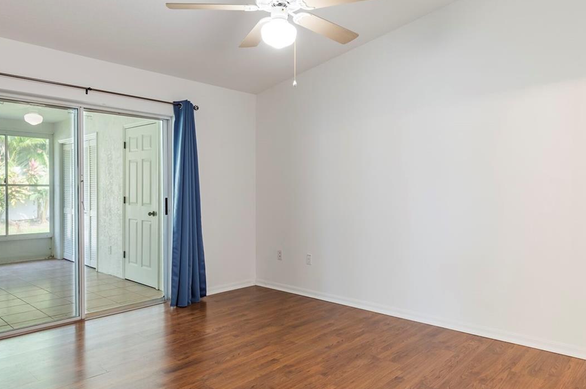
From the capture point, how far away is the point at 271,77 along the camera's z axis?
4985mm

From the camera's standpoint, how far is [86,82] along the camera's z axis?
397 centimetres

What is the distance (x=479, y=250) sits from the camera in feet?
11.9

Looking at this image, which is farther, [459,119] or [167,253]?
[167,253]

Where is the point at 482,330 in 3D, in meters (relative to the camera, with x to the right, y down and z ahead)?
(1.68, 1.20, 3.57)

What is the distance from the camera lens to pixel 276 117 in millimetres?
5321

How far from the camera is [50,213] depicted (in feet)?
13.3

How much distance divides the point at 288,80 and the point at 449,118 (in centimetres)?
216

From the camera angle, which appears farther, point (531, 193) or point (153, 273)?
point (153, 273)

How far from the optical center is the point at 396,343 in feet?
11.1

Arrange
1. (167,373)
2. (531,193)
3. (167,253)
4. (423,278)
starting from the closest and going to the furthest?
(167,373)
(531,193)
(423,278)
(167,253)

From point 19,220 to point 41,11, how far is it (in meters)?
1.91

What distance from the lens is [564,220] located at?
3190mm

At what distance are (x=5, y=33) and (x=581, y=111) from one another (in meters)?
4.64

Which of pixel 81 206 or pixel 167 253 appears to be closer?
pixel 81 206

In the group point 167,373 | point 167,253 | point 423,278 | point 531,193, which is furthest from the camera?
point 167,253

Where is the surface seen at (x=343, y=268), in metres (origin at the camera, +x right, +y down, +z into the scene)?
(0.58, 0.84, 4.62)

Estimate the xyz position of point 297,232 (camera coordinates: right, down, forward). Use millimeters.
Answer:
(55, 474, 5094)

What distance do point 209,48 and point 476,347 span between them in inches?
143

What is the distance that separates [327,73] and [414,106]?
3.95 feet

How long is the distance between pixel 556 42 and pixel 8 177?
484 centimetres

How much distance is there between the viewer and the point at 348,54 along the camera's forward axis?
14.9ft

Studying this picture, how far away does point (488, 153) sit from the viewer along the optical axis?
3563mm
